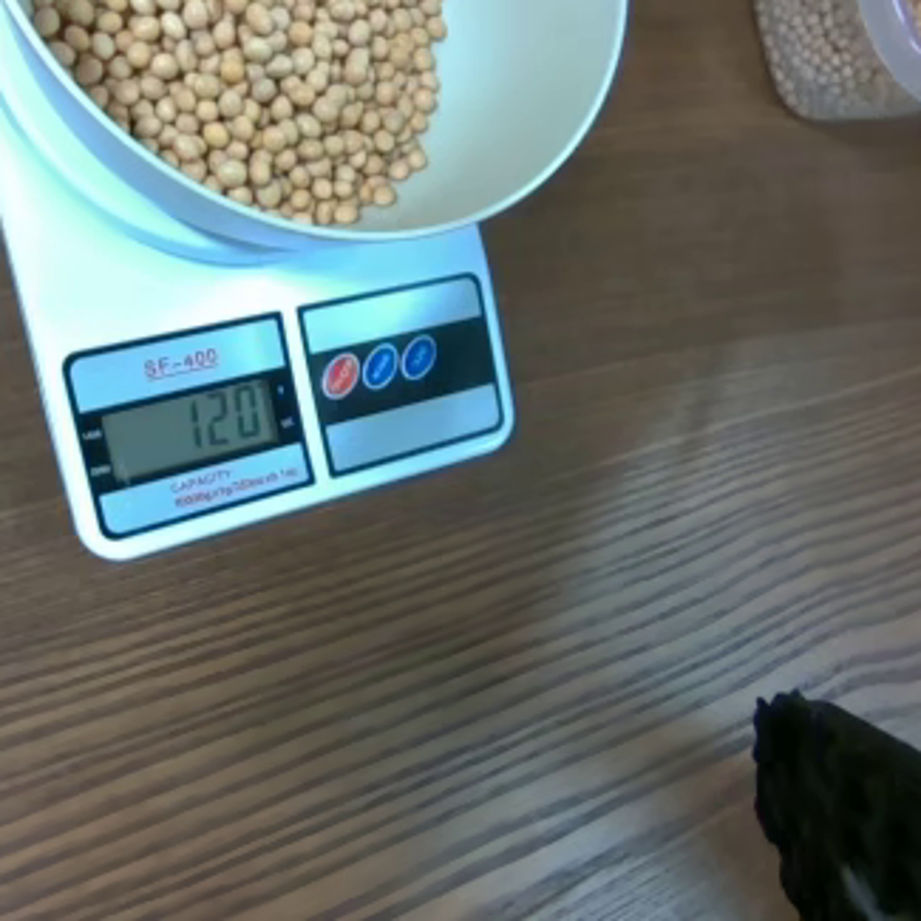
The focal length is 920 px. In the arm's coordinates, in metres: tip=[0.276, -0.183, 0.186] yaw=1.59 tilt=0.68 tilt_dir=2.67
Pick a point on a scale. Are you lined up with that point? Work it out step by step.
Scale: at (267, 381)
Spot straight below the gripper: (112, 601)
Offset right in the image ≈ 0.041 m
Offset up in the image ≈ 0.068 m
Image right, in the arm's axes = (cos(yaw), sin(yaw)) = (cos(1.59), sin(1.59)) = (-0.019, 1.000)
Image up, in the arm's axes = (-sin(yaw), cos(yaw)) = (-1.000, -0.019)
Move = offset right × image right + offset up × image up = 0.041 × (-0.019, 1.000) + 0.068 × (-1.000, -0.019) = (-0.069, 0.040) m
Goal = tip + move = (0.276, -0.183) + (-0.069, 0.040) = (0.207, -0.143) m
Length of the move = √((-0.069)² + 0.040²) = 0.080 m
Lined up (within 0.02 m)? 0.080 ≥ 0.02, so no
